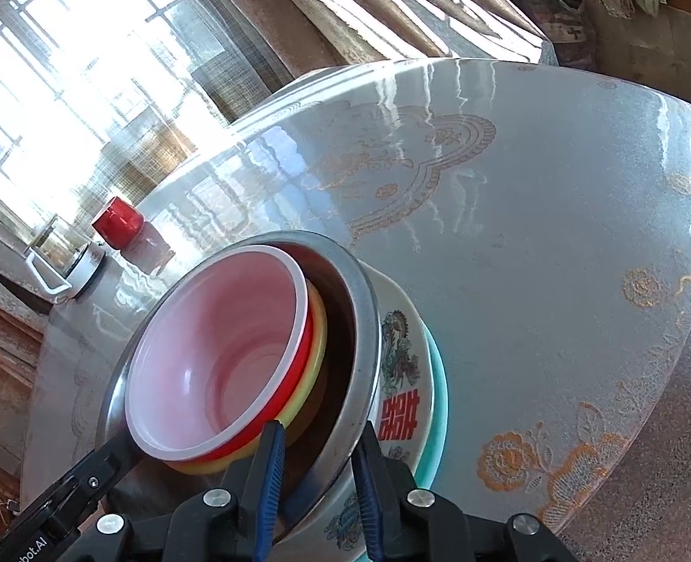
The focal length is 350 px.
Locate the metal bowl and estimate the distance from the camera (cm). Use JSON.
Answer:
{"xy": [364, 325], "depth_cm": 12.4}

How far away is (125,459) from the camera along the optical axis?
133 millimetres

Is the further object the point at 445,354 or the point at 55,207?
the point at 55,207

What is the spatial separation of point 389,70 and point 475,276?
1.718 feet

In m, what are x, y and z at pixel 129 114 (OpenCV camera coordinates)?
(-0.664, -0.567, 0.886)

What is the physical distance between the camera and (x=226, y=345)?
0.612 feet

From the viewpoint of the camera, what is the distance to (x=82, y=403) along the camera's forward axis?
1.053 ft

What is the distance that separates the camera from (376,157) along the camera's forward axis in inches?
13.70

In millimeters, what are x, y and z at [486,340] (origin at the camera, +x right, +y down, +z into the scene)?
(74, 29, 172)

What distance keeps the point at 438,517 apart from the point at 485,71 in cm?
51.9

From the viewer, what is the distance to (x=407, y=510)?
6.7 centimetres

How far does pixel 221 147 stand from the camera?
0.70 metres

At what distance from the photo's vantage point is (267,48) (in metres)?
0.94

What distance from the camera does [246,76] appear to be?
0.99 m

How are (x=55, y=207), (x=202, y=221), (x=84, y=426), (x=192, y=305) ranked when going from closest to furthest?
(x=192, y=305)
(x=84, y=426)
(x=202, y=221)
(x=55, y=207)

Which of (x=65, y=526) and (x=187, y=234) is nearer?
(x=65, y=526)

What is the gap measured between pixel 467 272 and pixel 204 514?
188 millimetres

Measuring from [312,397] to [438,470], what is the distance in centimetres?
7.0
